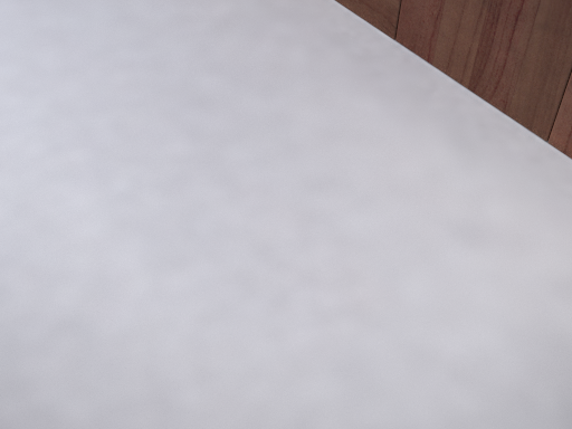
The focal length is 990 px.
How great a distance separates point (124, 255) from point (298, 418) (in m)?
0.34

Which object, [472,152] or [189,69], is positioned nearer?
[472,152]

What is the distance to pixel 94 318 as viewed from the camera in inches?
49.7

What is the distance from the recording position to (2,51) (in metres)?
1.60

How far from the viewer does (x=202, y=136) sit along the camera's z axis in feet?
4.88

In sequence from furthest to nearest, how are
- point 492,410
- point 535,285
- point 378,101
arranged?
point 378,101 > point 535,285 > point 492,410

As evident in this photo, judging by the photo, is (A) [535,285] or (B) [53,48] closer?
(A) [535,285]

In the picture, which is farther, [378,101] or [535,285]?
[378,101]

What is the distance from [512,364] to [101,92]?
0.75m

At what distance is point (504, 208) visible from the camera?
142 cm

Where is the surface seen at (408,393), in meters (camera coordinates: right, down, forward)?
(0.15, 0.22, 1.20)

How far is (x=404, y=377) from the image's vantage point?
1.22 metres

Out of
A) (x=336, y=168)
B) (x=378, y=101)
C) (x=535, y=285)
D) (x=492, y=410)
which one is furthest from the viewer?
(x=378, y=101)

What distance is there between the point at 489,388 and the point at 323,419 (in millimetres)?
215

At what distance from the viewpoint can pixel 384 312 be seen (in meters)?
1.29

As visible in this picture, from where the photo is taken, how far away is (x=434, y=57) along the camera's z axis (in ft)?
5.26

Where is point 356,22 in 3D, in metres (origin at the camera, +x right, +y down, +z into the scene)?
(0.12, -0.32, 1.68)

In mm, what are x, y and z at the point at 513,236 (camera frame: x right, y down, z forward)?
(320, 31, 1382)

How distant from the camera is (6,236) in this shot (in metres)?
1.35

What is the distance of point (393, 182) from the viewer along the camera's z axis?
4.73 feet

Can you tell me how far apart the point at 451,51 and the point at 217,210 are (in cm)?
47

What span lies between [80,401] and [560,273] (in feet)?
2.16

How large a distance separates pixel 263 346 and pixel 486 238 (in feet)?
1.19
